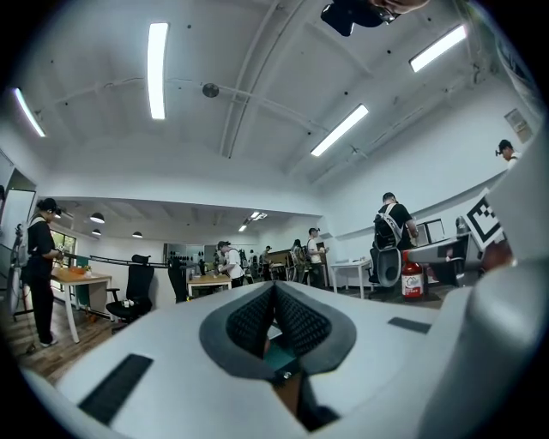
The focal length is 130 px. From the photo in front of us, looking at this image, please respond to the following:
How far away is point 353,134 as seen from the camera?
217.9 cm

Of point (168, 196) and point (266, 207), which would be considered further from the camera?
point (266, 207)

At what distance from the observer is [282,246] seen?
5.53 metres

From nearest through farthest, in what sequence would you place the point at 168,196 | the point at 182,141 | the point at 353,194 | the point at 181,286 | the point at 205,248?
the point at 181,286 → the point at 168,196 → the point at 182,141 → the point at 353,194 → the point at 205,248

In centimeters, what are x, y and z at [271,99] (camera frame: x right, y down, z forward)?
(-3.9, -197.9, 167.8)

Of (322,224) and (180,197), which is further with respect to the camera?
(322,224)

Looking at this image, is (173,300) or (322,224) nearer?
(173,300)

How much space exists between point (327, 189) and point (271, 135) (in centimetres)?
222.0

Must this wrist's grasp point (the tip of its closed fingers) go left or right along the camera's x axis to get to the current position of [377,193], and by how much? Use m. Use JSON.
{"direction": "right", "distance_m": 2.303}

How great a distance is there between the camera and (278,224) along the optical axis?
5.59m

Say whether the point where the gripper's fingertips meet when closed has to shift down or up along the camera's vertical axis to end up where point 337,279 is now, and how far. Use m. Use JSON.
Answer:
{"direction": "down", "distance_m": 1.682}

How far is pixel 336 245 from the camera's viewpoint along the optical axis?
3375 millimetres

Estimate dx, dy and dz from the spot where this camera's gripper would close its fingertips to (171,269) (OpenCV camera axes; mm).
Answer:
(-1346, 613, 1272)

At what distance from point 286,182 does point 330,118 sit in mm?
1801

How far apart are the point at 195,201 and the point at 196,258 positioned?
3451mm

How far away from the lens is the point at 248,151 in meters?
2.80

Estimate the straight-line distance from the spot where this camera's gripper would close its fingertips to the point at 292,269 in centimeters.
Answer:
388.2

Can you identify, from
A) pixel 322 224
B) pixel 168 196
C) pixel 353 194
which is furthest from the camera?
pixel 322 224

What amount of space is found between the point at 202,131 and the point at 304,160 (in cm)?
232.8

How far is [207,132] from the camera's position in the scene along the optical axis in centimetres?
216.7

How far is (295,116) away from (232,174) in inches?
67.85

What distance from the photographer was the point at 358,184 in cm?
281.7

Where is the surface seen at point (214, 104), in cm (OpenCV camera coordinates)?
(-100.7, -194.1, 163.8)

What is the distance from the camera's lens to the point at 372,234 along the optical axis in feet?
8.47

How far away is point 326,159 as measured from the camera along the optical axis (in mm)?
3018

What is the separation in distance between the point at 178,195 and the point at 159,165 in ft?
2.72

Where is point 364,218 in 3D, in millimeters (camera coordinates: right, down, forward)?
(2138, -20, 2680)
